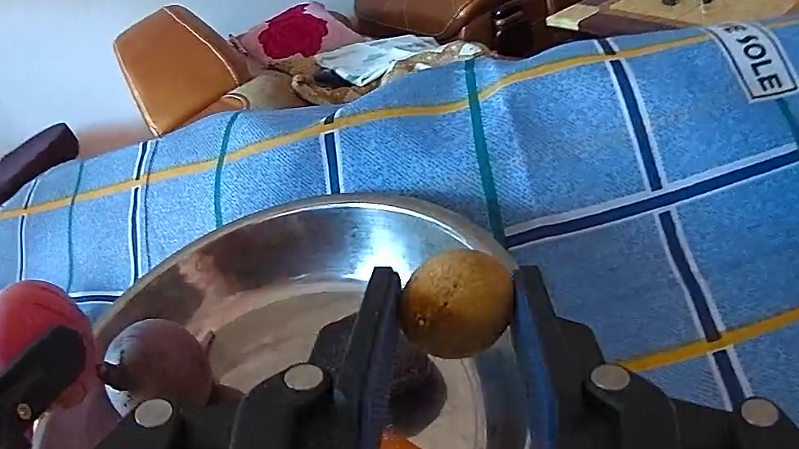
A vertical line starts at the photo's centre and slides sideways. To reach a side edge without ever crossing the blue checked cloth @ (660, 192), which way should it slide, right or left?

left

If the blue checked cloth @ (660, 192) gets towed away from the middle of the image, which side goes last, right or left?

left

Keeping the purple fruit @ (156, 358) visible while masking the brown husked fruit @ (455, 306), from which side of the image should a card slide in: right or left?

right

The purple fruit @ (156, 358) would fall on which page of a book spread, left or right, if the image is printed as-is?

left

